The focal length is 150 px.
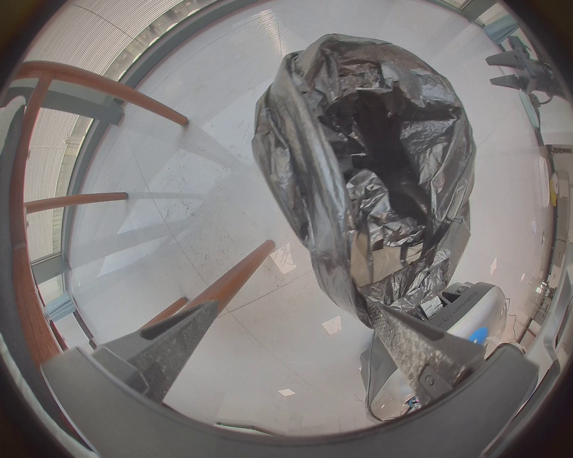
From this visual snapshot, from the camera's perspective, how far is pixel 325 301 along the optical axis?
408 mm

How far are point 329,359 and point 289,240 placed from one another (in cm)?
47.7

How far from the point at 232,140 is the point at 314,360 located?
2.457ft

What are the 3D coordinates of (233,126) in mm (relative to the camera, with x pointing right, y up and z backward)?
(-134, 263, -338)

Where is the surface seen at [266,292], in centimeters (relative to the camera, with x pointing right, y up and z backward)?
(-5.5, -17.2, -41.4)

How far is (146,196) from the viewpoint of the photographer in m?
0.388

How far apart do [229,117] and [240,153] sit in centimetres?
10.9

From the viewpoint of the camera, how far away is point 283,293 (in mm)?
411

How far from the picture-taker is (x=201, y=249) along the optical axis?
1.330 feet

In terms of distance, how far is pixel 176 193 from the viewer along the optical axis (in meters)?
0.381

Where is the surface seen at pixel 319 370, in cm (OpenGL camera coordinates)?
(12.9, -54.8, -47.1)

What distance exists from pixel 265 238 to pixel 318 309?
0.257 metres

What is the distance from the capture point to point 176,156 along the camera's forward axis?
36.0 centimetres

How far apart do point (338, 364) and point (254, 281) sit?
0.474 meters

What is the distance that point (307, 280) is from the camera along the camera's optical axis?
399 mm

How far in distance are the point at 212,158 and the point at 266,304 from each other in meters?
0.427

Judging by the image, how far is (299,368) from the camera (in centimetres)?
47.4

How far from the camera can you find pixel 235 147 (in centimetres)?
34.9
